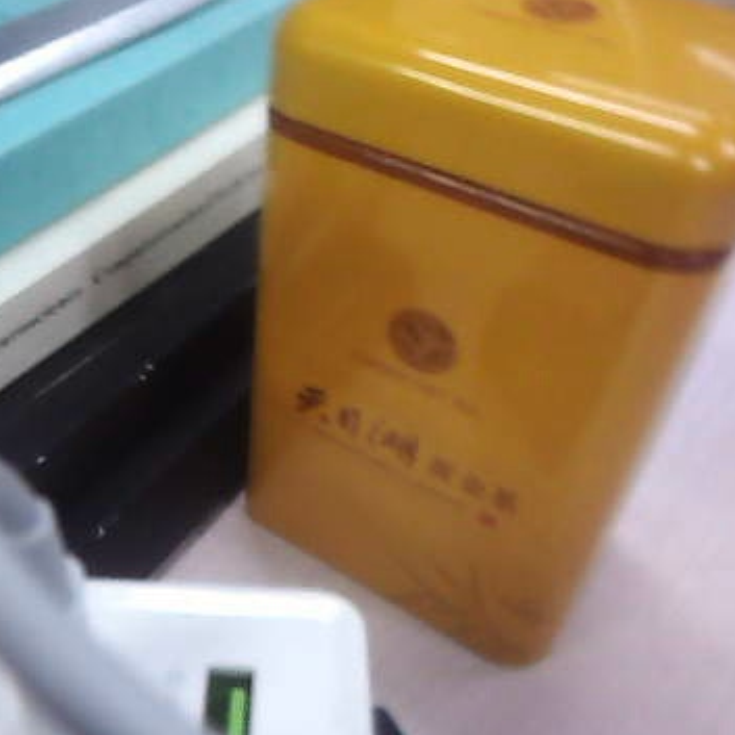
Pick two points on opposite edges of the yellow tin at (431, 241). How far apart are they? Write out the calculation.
Actual span ≈ 7.7 cm
Edge pixels: (270, 163), (677, 360)
Span in pixels = √((677 − 270)² + (360 − 163)²) = 452 px
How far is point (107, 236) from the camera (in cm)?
21.7
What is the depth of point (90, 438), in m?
0.206
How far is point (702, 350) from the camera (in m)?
0.300
